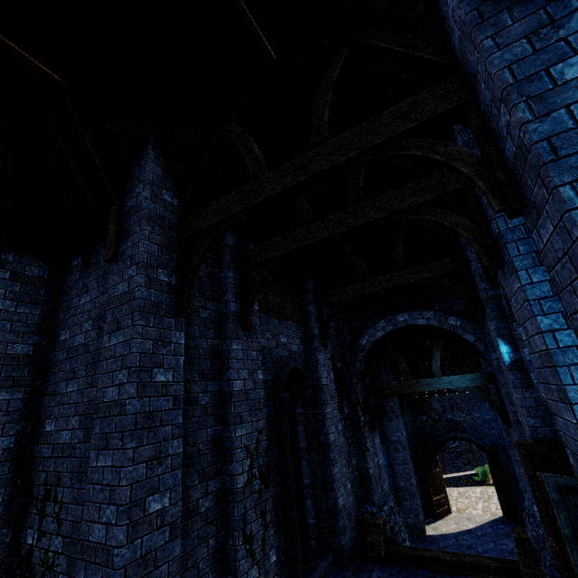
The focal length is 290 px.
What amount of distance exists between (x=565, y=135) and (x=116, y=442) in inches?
203

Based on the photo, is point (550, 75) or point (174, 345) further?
point (174, 345)

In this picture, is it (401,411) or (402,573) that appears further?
(401,411)

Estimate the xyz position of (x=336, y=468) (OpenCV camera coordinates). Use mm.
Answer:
(1268, 4795, 7730)

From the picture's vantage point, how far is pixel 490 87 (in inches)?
96.8

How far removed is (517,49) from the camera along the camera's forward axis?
224 centimetres

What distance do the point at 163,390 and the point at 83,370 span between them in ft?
6.18

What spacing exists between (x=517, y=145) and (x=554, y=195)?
0.61m

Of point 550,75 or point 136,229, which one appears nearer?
point 550,75

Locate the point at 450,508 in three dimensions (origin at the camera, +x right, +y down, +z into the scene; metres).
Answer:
(8.79, 11.94, 15.75)

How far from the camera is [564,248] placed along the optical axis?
6.63 feet

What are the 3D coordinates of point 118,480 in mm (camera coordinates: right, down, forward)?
(-1950, 2198, 3311)

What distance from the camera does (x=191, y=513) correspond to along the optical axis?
4168 mm

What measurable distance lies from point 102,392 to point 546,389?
5728 mm

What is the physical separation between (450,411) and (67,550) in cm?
1842

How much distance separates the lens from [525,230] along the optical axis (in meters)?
3.52

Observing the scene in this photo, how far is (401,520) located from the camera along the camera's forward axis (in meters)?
10.2

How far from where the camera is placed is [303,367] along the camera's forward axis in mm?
8242

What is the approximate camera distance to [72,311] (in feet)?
18.1

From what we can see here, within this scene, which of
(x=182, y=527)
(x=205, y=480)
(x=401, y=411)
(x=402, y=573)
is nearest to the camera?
(x=182, y=527)

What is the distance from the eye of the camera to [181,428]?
13.4 ft

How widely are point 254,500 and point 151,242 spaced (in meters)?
4.57

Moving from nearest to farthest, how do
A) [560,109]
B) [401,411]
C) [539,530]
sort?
[560,109]
[539,530]
[401,411]
